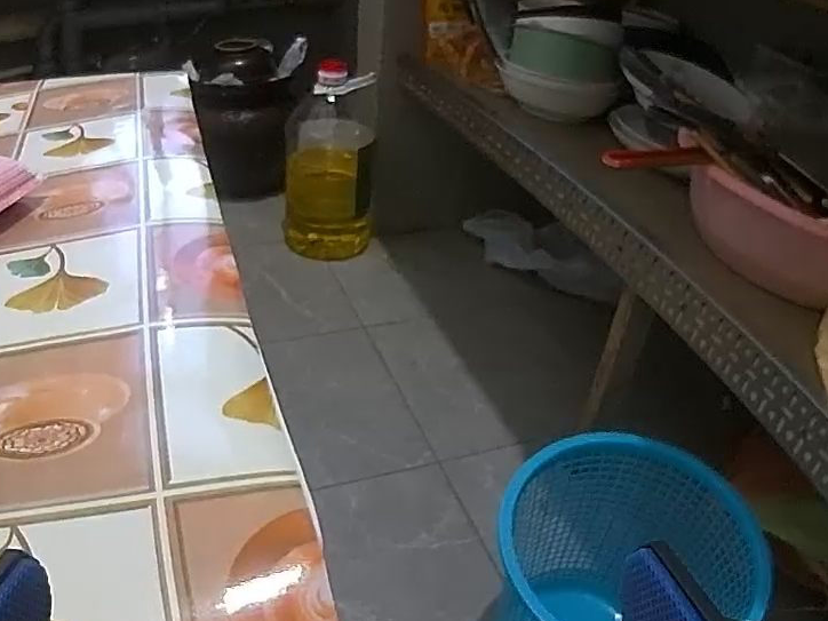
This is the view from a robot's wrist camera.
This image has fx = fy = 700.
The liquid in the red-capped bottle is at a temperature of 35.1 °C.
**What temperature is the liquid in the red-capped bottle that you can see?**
The liquid in the red-capped bottle is at 35.1 °C.

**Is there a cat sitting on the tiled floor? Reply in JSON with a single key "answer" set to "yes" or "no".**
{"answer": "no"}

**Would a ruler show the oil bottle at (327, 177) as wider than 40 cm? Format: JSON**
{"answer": false}

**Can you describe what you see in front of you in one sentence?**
I see a grey tiled floor with a bottle of yellow liquid, a dark pot and a blue mesh basket, between a surface with a glossy leaf-patterned cover and a shelf holding bowls and a pink basin.

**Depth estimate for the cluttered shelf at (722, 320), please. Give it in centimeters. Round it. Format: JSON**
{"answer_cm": 55}

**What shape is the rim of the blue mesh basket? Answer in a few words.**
Round, like a circle

